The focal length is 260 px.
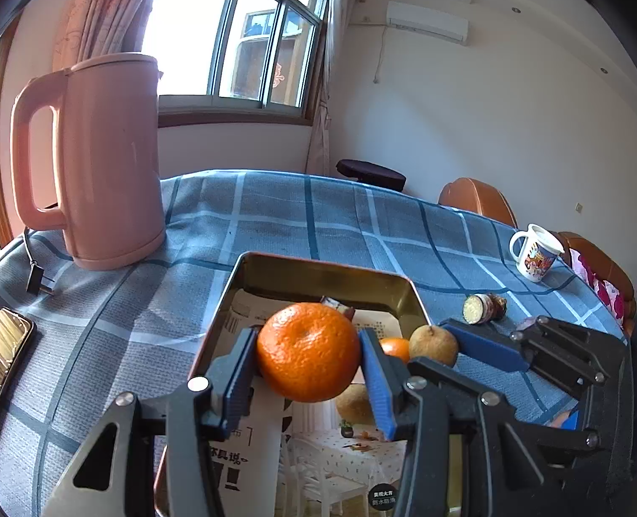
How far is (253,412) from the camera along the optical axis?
0.439 feet

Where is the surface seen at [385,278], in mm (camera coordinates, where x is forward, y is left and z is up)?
(221, -59, -18)

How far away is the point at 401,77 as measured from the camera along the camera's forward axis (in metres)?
1.928

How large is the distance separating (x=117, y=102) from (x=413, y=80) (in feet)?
8.471

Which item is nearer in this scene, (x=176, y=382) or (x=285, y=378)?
(x=285, y=378)

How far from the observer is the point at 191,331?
0.583 feet

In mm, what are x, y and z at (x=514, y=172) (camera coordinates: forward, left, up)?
(1877, -1919, 855)

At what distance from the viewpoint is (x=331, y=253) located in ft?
1.052

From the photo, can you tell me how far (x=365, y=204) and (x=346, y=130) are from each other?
90.79 inches

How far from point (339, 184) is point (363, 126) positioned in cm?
225.6

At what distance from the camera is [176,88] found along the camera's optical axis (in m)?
0.905

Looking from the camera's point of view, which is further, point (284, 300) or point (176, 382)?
point (284, 300)

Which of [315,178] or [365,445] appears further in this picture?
[315,178]

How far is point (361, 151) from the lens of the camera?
94.61 inches

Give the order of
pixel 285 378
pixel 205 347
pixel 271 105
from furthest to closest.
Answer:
1. pixel 271 105
2. pixel 205 347
3. pixel 285 378

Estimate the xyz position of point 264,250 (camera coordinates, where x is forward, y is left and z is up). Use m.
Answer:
(0.303, 0.064, 0.010)

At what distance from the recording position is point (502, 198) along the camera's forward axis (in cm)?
124.3

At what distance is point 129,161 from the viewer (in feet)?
0.658

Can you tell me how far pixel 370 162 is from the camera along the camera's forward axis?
2422 millimetres

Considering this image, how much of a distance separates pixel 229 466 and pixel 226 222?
0.938 ft

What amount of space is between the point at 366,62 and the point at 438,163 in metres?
1.225

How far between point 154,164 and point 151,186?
0.028 metres

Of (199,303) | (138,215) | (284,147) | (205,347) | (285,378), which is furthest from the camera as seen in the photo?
(284,147)
